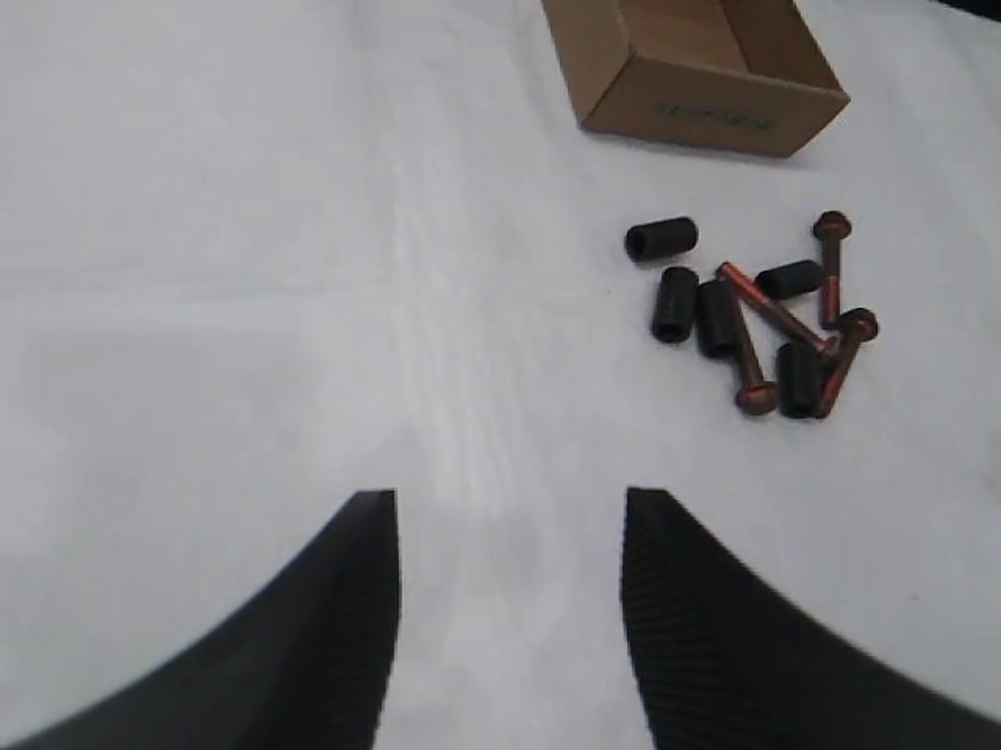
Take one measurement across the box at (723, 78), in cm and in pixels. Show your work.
Actual size ≈ 15.6 cm
Edge pixels: (566, 78), (835, 78)
Size in the image = 835 - 566 = 269 px
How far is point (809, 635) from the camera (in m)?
0.077
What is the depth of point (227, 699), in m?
0.066
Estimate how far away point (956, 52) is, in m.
0.648
